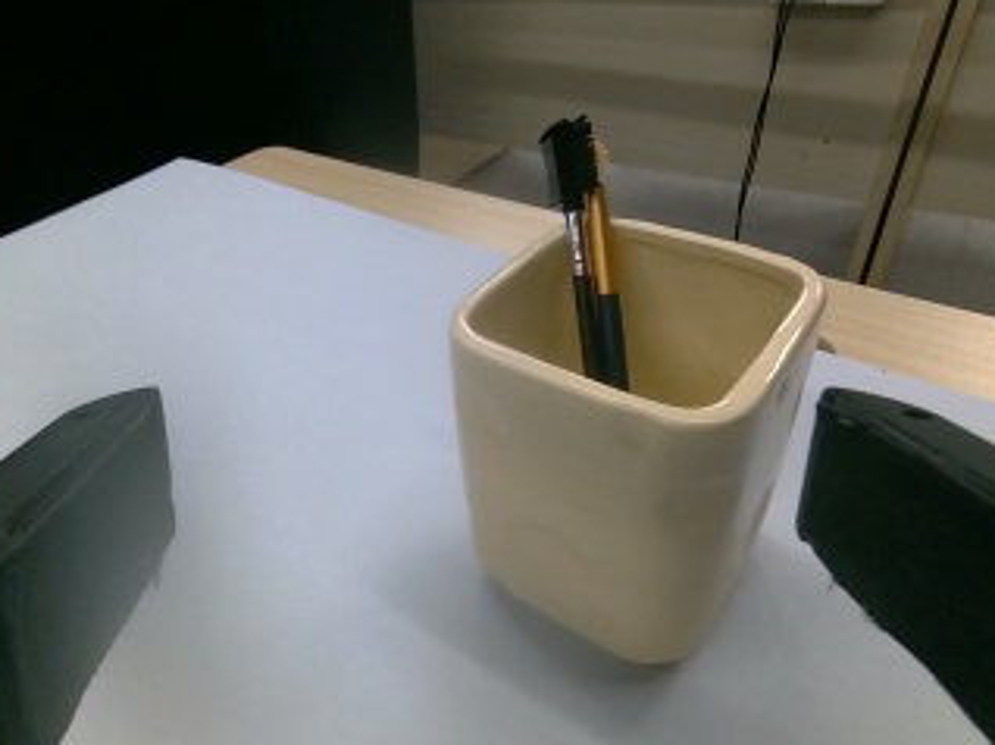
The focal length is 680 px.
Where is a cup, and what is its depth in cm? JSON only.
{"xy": [630, 464], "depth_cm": 15.8}
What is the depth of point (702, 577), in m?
0.181
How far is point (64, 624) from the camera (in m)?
0.067
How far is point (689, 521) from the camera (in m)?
0.164
